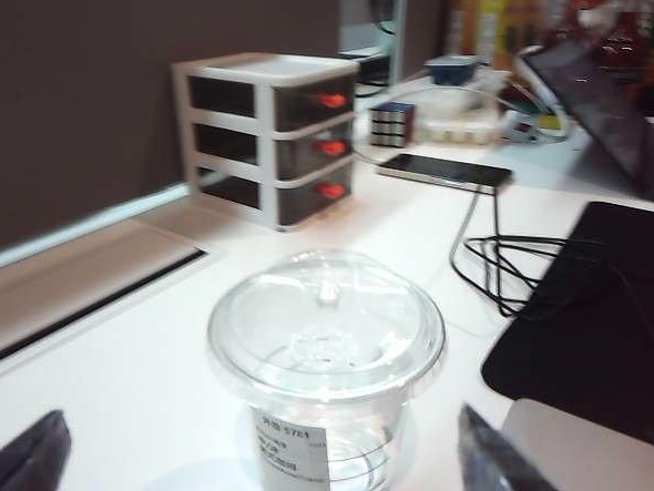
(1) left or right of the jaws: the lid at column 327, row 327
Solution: My answer: right.
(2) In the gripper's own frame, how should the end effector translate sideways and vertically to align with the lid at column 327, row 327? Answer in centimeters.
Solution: Shift 1.6 centimeters to the right and 5.3 centimeters down.
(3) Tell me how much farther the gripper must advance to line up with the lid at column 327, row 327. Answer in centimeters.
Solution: 9.1 centimeters in the pointing direction.
